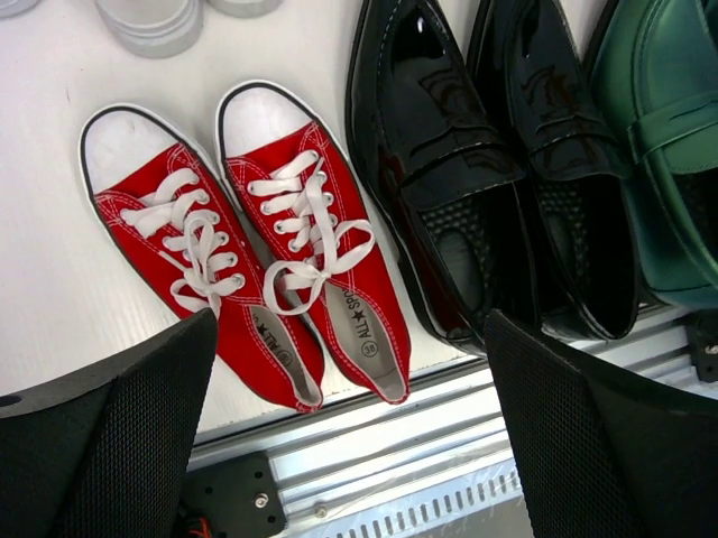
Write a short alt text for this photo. Red lace-up sneakers, glossy black loafers and a green shoe sit in a row on a white surface, seen between two dark gripper fingers.
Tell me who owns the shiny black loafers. Can't tell from the photo.
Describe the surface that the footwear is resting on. A white, smooth tabletop with a metal rail along its edge.
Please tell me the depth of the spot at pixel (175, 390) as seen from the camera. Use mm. 114 mm
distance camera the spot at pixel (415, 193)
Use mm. 294 mm
